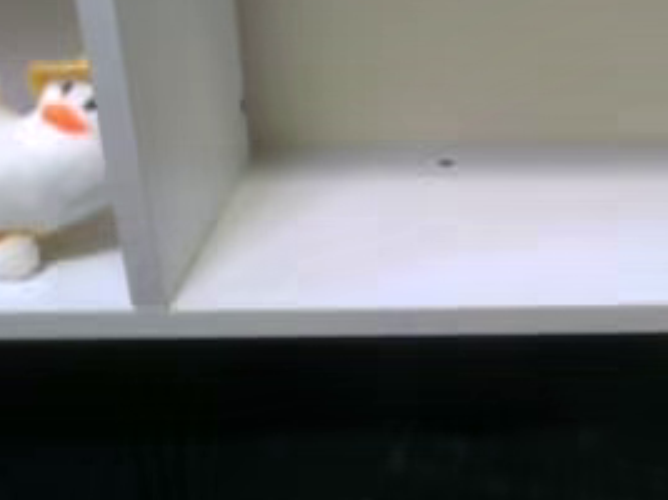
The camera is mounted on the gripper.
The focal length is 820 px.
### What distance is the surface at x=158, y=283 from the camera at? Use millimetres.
The depth is 331 mm.

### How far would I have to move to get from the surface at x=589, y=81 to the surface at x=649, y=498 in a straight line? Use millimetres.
I get 236 mm.

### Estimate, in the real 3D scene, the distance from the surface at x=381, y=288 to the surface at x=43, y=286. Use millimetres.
About 136 mm, straight-line.

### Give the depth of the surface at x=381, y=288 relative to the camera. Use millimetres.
339 mm.

